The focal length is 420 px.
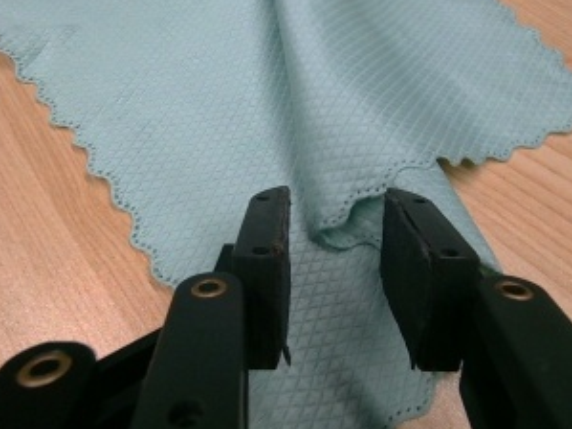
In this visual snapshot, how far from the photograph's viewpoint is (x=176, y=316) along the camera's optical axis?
6.3cm

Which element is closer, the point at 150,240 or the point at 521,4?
the point at 150,240

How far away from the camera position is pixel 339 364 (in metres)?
0.085

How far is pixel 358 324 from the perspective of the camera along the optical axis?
0.089m

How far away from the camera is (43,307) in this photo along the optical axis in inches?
4.25

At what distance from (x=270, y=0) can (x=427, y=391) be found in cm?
14.9

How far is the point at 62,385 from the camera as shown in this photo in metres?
0.055

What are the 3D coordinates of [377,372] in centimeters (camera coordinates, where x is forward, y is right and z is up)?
(8.5, 1.9, -3.2)

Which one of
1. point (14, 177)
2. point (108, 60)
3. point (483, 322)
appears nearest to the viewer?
point (483, 322)

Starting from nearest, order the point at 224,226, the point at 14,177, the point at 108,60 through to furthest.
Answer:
the point at 224,226 → the point at 14,177 → the point at 108,60

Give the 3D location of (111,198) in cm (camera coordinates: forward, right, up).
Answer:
(12.4, -5.1, 0.5)

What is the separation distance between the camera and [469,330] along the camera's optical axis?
0.068 meters

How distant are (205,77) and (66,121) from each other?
48 mm

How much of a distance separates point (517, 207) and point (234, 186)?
82mm

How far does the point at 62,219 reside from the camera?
0.121 meters

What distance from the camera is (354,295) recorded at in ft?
0.304

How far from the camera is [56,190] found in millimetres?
126

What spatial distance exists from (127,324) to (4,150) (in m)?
0.074

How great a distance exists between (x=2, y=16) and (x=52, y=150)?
78mm

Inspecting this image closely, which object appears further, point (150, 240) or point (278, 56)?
point (278, 56)

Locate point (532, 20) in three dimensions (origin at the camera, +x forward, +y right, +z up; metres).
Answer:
(0.162, 0.100, 0.079)

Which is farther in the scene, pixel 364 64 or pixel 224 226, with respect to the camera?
pixel 364 64

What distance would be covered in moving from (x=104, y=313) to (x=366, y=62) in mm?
106
